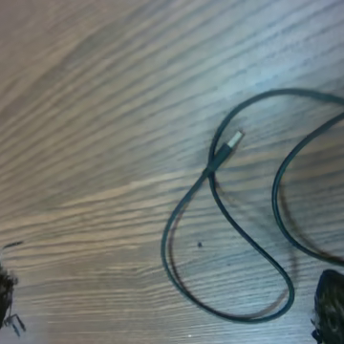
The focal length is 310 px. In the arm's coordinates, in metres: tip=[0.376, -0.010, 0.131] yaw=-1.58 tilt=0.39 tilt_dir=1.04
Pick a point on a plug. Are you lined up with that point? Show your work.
Plug: at (232, 143)
Where the gripper would land: (234, 177)
Gap right in the picture: about -0.001 m
Gap up in the picture: about 0.026 m
Picture right, in the arm's axes = (cos(yaw), sin(yaw)) = (cos(-1.58), sin(-1.58)) = (-0.009, -1.000)
Picture up, in the arm's axes = (-sin(yaw), cos(yaw)) = (1.000, -0.009)
Move = gap right * picture right + gap up * picture up = -0.001 * (-0.009, -1.000) + 0.026 * (1.000, -0.009) = (0.026, 0.001) m
Goal = tip + move = (0.376, -0.010) + (0.026, 0.001) = (0.402, -0.009) m
Distance to move = sqrt(0.026^2 + 0.001^2) = 0.026 m
Lined up (within 0.02 m)? 0.026 >= 0.02, so no
